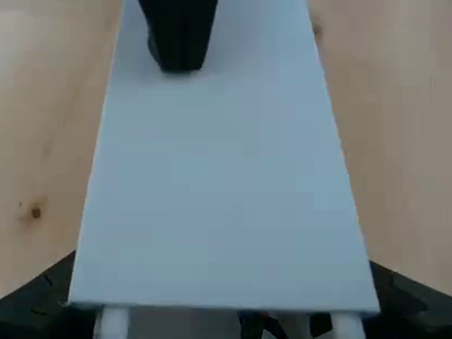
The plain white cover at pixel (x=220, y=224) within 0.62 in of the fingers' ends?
nope

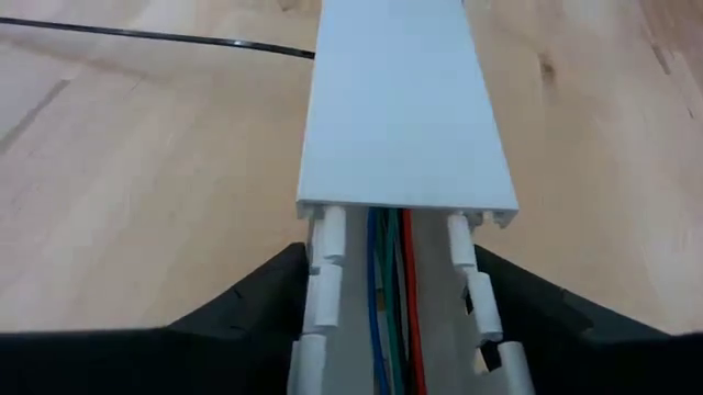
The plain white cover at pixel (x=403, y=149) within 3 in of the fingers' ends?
yep

